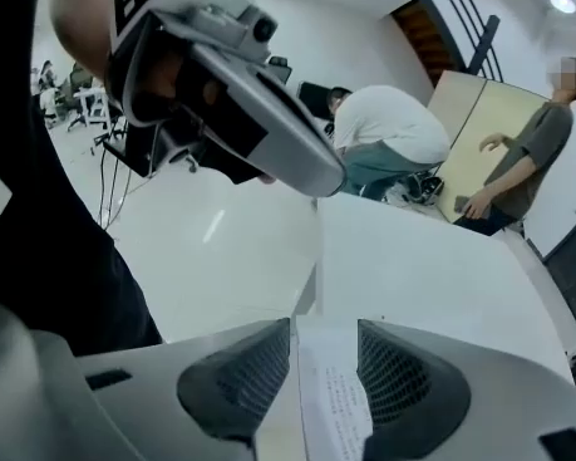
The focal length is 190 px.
- So which is further, the point at <252, 302> or the point at <235, 250>?
= point at <235, 250>
- The point at <198, 290> — depth? Answer in inches.
= 38.0
- Calculate the distance from the point at <289, 299> to the point at <170, 124>. Answer in inches.
= 39.2
- Say whether the point at <170, 124> sits closer to the lens than the point at <289, 299> does. Write 1 for yes and 0 for no.
= 1
- What's the range from the camera to the point at <246, 201>? Answer in inches.
= 59.5
- How far from the point at <246, 201> is the point at <235, 250>? Answer in inches.
= 19.1
- What's the camera depth reading for the point at <303, 276>? Answer in inches.
= 43.8
- need distance the point at <303, 276> to the point at <198, 290>
Answer in inches.
= 23.1
